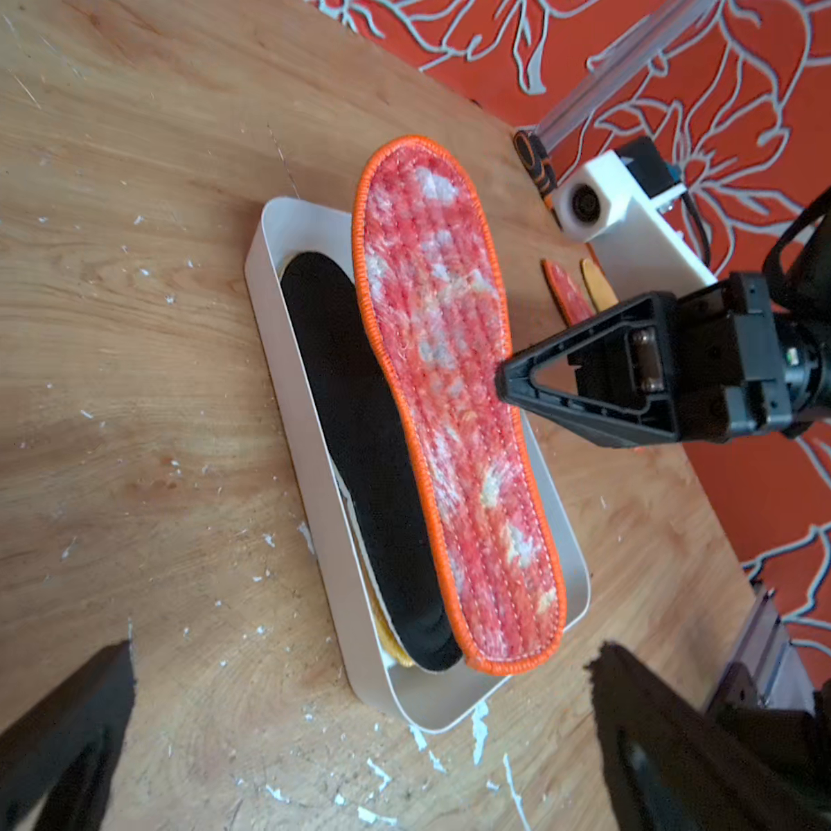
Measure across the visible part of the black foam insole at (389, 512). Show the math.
Real size ≈ 23.2 cm
Endpoints: (307, 253), (439, 670)
Apparent size = √((439 − 307)² + (670 − 253)²) = 437 px
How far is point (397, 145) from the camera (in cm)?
23.1
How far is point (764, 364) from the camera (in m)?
0.203
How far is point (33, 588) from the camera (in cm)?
16.7
